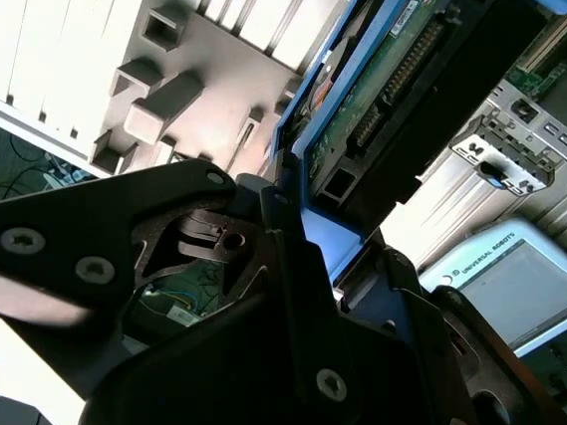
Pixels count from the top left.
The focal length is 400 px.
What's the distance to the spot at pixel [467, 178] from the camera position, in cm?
48 centimetres.
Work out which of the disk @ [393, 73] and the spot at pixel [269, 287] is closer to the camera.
The spot at pixel [269, 287].
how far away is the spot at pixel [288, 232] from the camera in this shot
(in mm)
104 millimetres.
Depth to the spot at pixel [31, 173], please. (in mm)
1458 millimetres.
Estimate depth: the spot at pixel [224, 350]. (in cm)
7 centimetres.
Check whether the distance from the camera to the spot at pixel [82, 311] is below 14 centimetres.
Yes.
